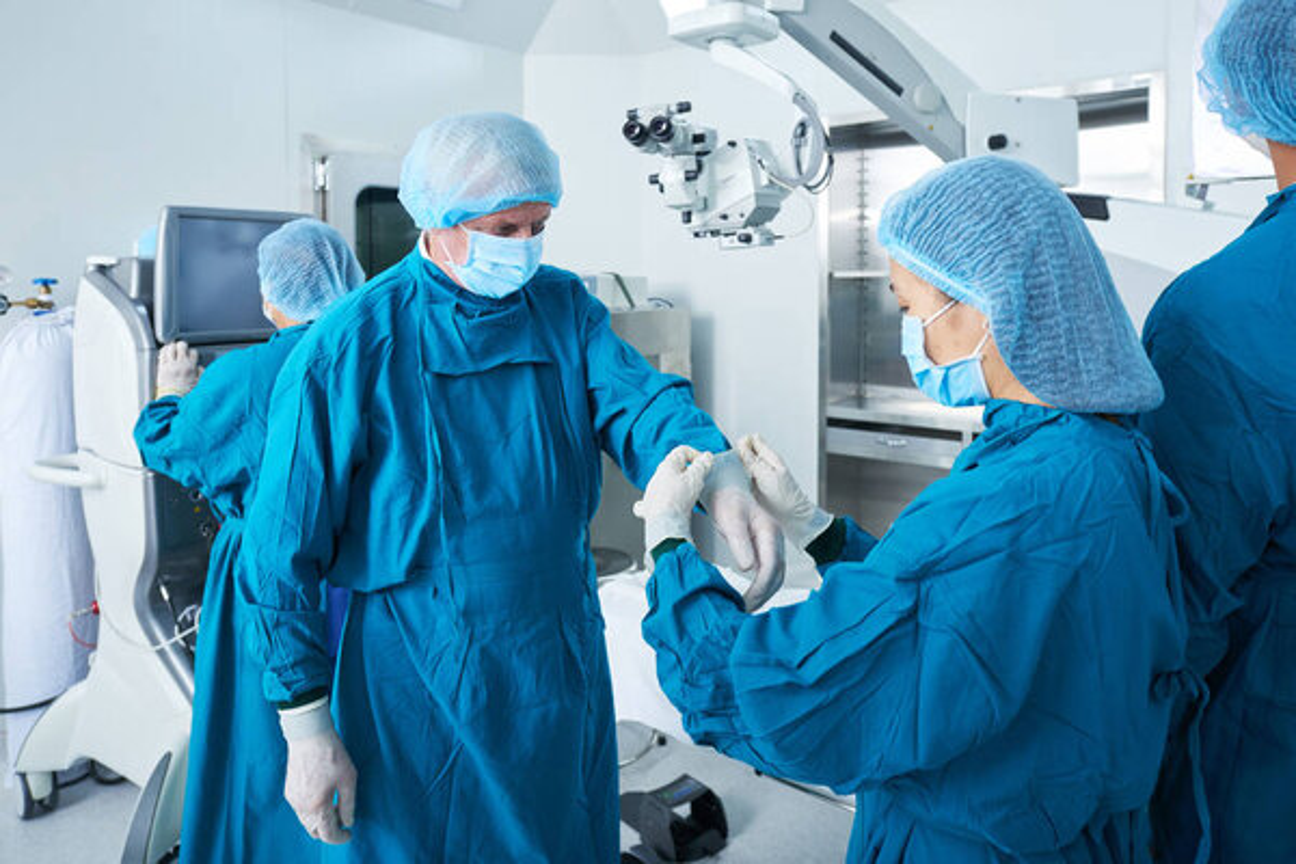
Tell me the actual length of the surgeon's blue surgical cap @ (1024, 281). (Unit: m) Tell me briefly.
Lengthwise, the surgeon's blue surgical cap @ (1024, 281) comes in at around 0.296m.
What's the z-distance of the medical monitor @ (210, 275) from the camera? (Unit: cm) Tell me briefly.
From the viewpoint of this photo, the medical monitor @ (210, 275) is 259.8cm away.
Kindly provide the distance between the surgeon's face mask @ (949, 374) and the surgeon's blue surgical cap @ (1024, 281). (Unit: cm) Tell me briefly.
The distance from the surgeon's face mask @ (949, 374) to the surgeon's blue surgical cap @ (1024, 281) is 14.0cm.
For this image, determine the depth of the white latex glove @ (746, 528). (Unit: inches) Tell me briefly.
The estimated depth of the white latex glove @ (746, 528) from the camera is 62.7in.
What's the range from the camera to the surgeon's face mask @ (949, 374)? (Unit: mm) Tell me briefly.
The estimated depth of the surgeon's face mask @ (949, 374) from the camera is 1454mm.
